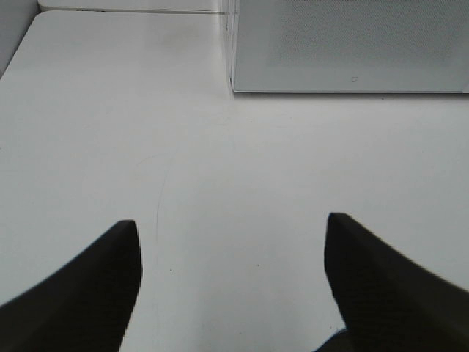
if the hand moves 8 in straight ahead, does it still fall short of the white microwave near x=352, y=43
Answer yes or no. yes
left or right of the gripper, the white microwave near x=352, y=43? right
